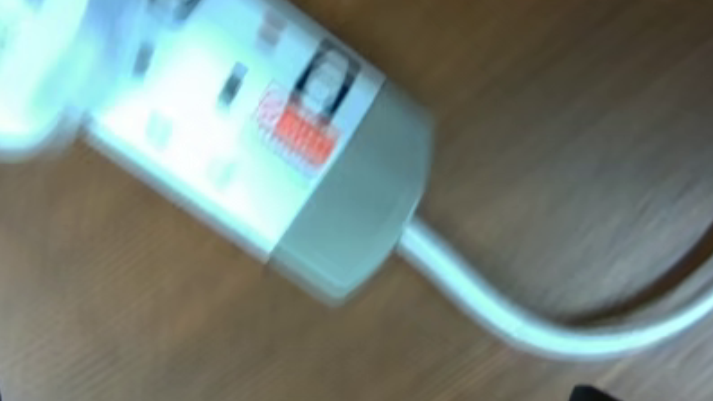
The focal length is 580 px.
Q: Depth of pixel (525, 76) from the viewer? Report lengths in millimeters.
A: 221
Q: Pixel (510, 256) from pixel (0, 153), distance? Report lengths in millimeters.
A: 186
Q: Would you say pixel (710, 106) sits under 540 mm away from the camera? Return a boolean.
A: true
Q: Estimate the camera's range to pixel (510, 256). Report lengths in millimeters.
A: 228
